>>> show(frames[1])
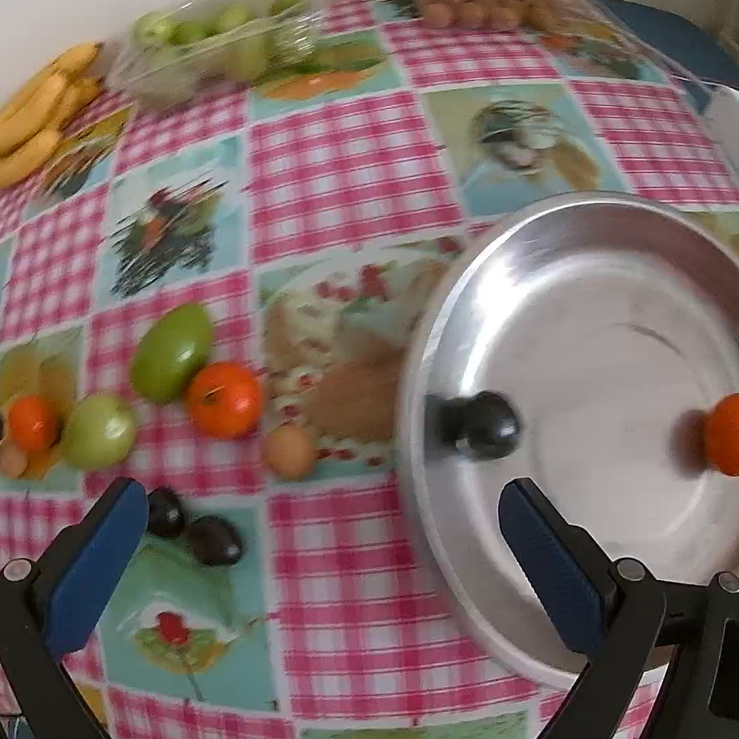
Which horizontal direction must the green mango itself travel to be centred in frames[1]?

right

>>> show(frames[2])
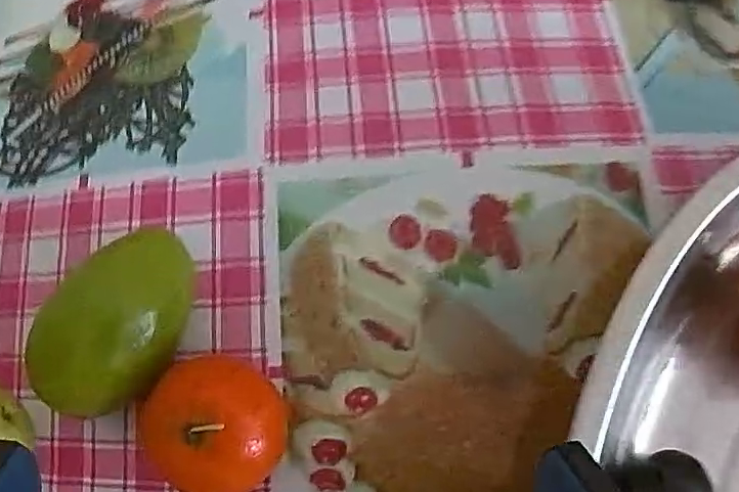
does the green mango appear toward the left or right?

left

